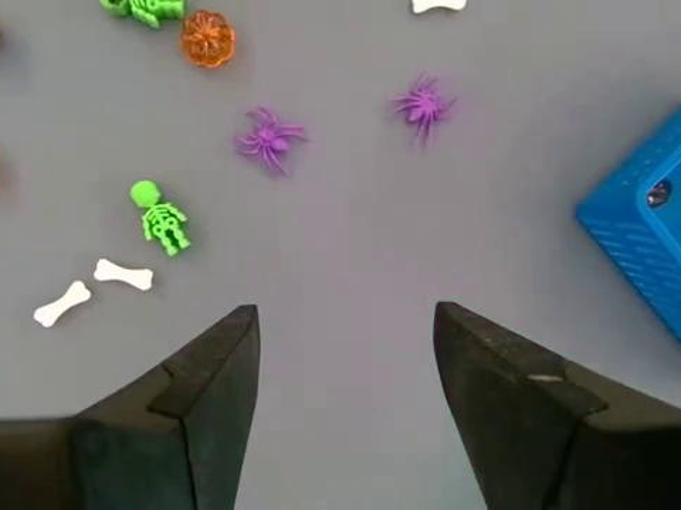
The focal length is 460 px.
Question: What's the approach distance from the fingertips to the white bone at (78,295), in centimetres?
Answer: 8.8 centimetres

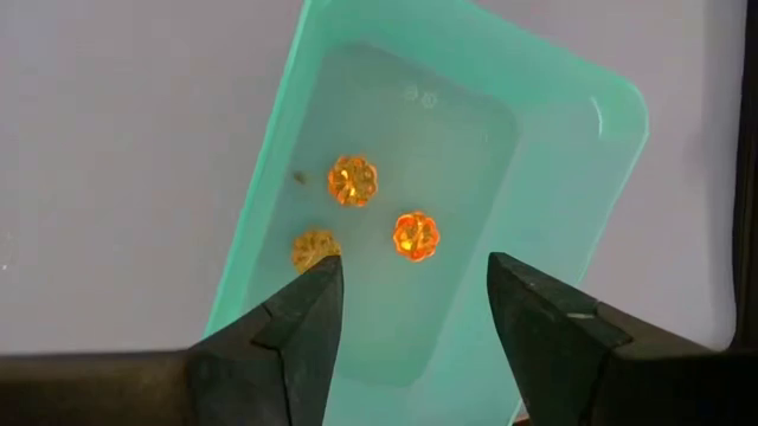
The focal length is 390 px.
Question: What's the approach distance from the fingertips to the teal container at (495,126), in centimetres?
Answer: 10.1 centimetres

